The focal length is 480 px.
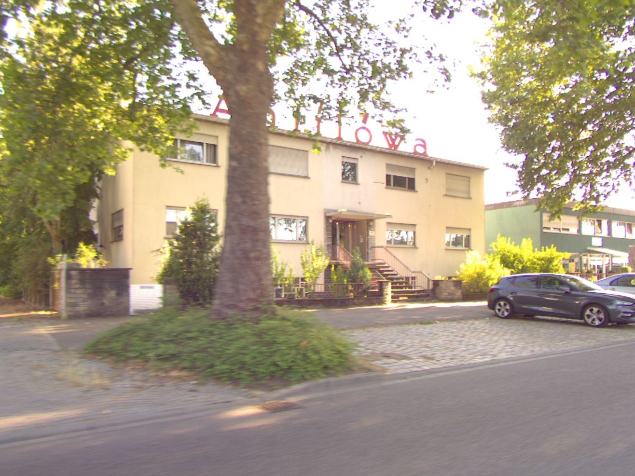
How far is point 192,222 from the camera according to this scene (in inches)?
609

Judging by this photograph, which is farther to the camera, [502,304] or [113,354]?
[502,304]

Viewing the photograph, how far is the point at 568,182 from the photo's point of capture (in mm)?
24003

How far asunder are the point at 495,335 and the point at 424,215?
59.5 ft

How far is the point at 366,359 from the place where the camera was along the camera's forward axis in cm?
847

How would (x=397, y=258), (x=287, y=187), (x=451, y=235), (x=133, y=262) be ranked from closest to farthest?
(x=133, y=262)
(x=287, y=187)
(x=397, y=258)
(x=451, y=235)

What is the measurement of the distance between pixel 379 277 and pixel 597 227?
29.1 meters

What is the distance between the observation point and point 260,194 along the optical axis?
7844mm

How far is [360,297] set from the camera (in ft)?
63.7

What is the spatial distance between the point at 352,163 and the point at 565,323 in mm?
14812

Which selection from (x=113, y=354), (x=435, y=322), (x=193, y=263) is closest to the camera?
(x=113, y=354)

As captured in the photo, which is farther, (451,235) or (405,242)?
(451,235)

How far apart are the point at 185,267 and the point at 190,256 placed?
19.7 inches

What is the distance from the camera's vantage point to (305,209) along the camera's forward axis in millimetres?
24236

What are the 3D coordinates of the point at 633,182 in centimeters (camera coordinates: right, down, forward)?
(1497, -253, 2458)

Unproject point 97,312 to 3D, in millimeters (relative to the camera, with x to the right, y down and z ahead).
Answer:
(-6468, 2103, 13296)

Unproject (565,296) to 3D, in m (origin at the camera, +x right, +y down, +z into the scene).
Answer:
(7.11, 1.65, 14.53)

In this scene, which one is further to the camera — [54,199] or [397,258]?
[397,258]

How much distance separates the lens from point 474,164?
105 ft

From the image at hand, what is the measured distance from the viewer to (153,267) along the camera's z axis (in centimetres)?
1930

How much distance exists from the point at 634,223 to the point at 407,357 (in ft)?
148

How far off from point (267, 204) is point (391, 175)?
24.9m

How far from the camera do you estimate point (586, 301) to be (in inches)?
559
